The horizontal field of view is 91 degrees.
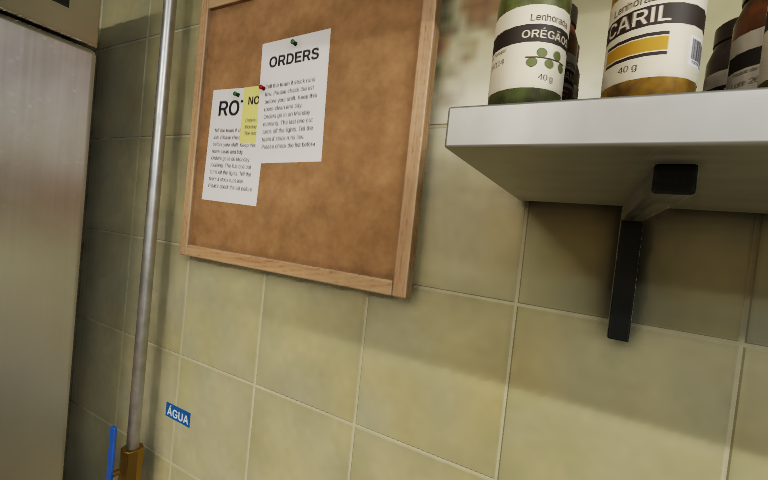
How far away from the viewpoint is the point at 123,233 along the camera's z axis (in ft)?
2.935

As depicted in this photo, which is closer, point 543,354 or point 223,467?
point 543,354

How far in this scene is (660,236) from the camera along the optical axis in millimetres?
406

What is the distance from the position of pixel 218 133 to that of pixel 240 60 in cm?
13.9

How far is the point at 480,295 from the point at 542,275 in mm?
80

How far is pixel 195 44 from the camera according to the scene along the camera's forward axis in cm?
78.3

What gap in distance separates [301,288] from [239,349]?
0.618 ft

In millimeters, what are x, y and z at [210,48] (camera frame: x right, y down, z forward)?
(-337, -371, 739)

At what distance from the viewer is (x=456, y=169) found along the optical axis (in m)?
0.514

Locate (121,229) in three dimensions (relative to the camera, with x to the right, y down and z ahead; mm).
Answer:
(-619, -25, 898)

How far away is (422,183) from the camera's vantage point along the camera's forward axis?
1.746ft

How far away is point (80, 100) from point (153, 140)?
135mm

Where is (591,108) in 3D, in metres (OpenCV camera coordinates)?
(0.105, -0.066, 0.192)

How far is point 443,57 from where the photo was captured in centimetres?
52.7

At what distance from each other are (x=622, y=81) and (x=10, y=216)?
88.0 centimetres

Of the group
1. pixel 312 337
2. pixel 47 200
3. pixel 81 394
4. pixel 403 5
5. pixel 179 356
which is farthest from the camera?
pixel 81 394

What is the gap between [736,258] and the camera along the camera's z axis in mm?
377

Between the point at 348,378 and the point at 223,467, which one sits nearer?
the point at 348,378

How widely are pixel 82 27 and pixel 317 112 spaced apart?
50.3 centimetres

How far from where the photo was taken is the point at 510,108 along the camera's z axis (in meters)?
0.211

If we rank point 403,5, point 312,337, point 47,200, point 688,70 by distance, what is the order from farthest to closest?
point 47,200 > point 312,337 > point 403,5 > point 688,70

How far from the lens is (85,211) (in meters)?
0.980

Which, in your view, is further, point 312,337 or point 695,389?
point 312,337
